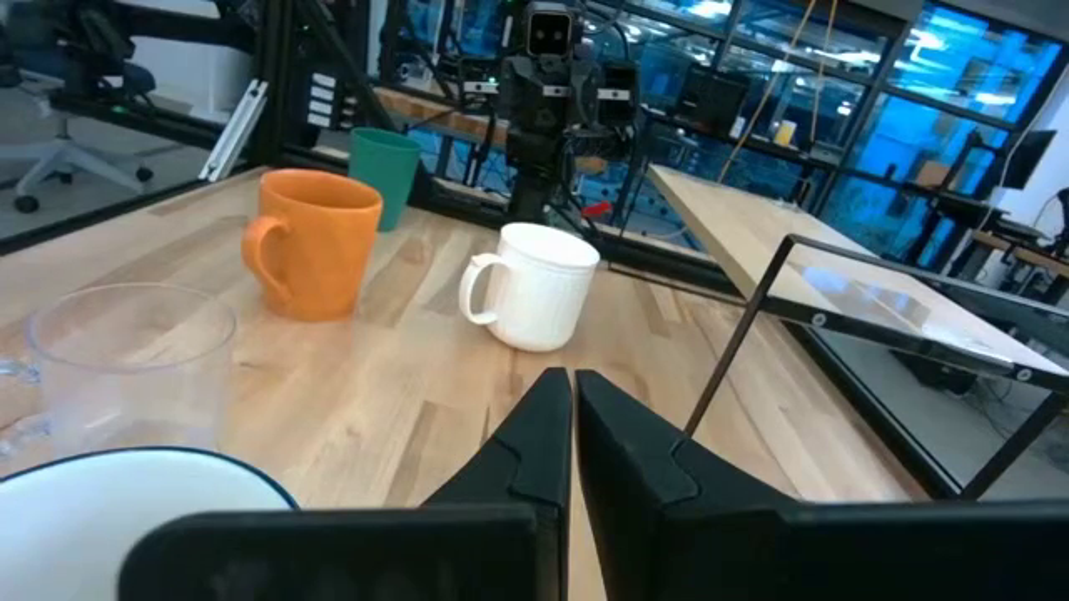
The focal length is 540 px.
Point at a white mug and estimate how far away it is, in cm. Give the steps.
Location: (543, 259)
Opposite edges: (470, 265), (582, 304)
Apparent size = sqrt((582 - 470)**2 + (304 - 265)**2) = 119 px
Real size ~ 10.0 cm
Distance from the camera = focal length * real size / apparent size = 540 * 10.0 / 119 = 45.4 cm
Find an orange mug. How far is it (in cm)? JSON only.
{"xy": [309, 236], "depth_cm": 37.8}
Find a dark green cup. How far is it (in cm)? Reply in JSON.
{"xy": [385, 152], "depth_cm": 57.5}
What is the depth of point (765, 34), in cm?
415.3
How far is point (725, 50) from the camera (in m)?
4.191
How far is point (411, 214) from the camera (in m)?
0.712
